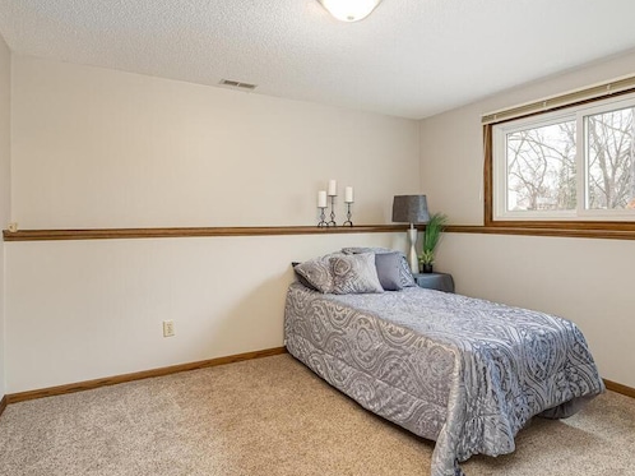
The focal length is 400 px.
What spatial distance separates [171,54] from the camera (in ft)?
8.60

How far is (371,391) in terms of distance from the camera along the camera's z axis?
7.47 ft

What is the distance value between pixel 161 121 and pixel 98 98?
16.6 inches

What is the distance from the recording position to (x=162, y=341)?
3.09 m

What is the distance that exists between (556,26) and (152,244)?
2960mm

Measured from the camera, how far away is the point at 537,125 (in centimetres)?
312

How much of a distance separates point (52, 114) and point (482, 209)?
11.2 ft

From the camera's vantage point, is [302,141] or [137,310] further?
[302,141]

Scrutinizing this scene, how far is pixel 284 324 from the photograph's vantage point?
3.48m

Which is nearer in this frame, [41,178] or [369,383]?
[369,383]

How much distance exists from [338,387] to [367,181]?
2065mm

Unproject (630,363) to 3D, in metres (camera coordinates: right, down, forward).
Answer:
(2.00, 0.79, 2.49)

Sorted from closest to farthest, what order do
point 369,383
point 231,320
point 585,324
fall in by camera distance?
point 369,383
point 585,324
point 231,320

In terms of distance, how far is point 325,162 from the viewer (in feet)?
12.3

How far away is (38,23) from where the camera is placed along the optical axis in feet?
7.33

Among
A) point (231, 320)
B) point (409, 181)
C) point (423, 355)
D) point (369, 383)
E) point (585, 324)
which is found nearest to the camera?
point (423, 355)

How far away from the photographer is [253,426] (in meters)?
2.25

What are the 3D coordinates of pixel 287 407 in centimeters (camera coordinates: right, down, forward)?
(-17, 101, 248)

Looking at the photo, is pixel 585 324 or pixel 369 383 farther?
pixel 585 324

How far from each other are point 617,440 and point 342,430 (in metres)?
1.38

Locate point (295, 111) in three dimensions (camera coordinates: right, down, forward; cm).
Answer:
(-19, -114, 359)

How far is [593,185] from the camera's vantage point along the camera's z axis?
2739 millimetres

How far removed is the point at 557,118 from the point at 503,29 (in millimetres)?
1154
